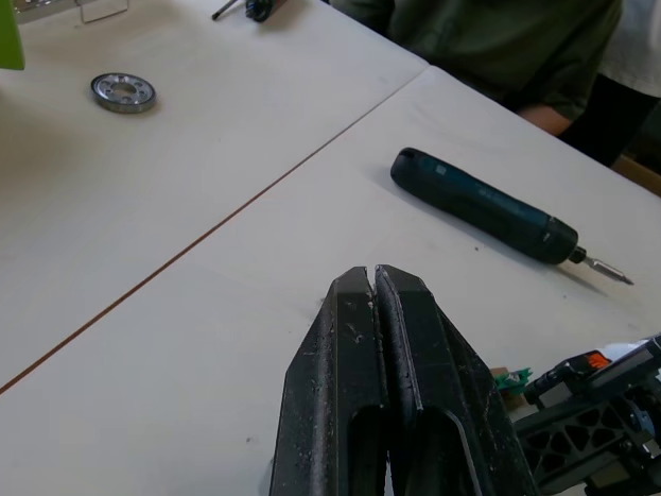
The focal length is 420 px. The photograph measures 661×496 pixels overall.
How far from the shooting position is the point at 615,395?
181mm

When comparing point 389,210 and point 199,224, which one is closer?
point 199,224

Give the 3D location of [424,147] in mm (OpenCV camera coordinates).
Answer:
(99, -106, 438)

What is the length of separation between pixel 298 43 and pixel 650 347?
470 millimetres

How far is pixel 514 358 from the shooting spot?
28.7cm

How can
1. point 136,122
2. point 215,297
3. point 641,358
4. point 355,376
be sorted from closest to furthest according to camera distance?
point 355,376 → point 641,358 → point 215,297 → point 136,122

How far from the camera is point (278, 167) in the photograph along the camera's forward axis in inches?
13.41

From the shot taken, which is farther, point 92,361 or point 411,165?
point 411,165

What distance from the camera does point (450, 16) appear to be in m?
0.66

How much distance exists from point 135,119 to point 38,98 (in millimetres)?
65

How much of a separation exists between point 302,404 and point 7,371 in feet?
0.63

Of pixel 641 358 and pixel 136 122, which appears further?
pixel 136 122

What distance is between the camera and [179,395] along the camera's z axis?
20.4 cm

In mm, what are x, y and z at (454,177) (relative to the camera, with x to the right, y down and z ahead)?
(105, -59, 353)

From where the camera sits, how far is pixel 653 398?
18.4cm

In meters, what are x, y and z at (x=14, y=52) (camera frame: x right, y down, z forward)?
(-0.204, -0.126, 0.266)

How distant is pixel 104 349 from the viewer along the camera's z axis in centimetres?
20.7

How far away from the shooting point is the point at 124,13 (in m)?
0.41

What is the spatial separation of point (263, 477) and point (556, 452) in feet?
0.42

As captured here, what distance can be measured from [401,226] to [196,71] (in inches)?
9.50

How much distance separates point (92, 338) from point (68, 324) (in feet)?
0.05

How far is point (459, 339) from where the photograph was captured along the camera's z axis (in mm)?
71

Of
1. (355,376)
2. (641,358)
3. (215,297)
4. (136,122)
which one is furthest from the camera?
(136,122)
